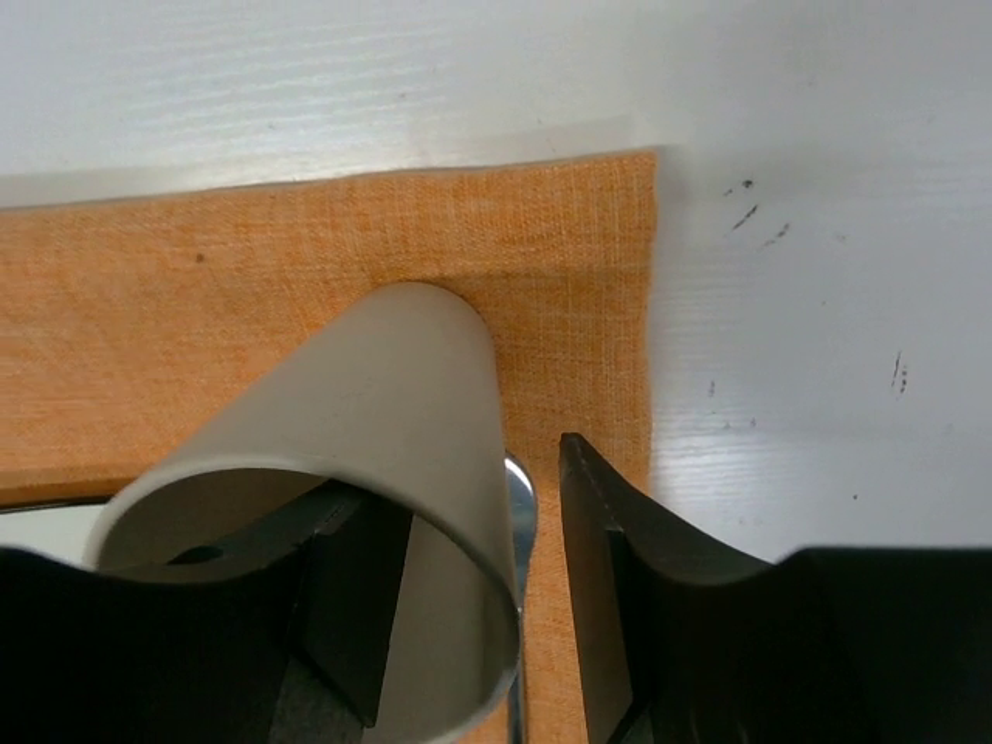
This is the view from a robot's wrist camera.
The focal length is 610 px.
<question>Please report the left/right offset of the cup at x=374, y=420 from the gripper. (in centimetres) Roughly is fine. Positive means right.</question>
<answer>-2</answer>
